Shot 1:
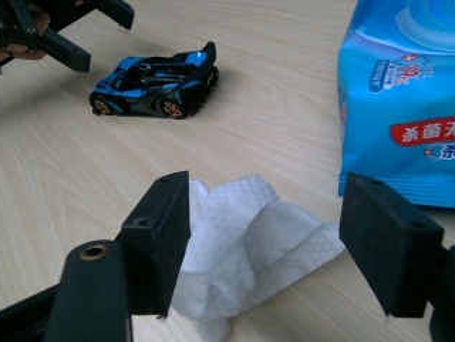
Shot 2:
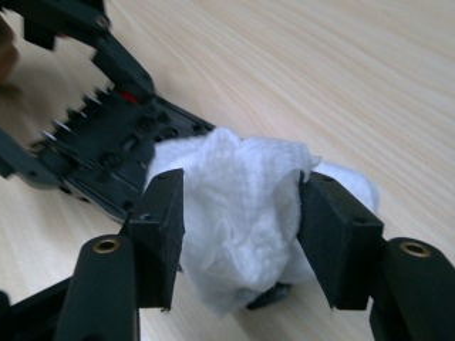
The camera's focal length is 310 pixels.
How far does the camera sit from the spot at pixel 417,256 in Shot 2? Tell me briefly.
About 6.4 cm.

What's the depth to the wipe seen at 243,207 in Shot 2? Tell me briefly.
It's about 8.9 cm away.

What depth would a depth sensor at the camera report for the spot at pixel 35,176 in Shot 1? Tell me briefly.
It's roughly 28.7 cm from the lens.

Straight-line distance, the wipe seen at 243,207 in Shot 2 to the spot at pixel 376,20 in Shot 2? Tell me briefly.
approx 23.7 cm

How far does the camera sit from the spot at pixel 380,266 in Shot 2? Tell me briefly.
That's 6.7 cm.

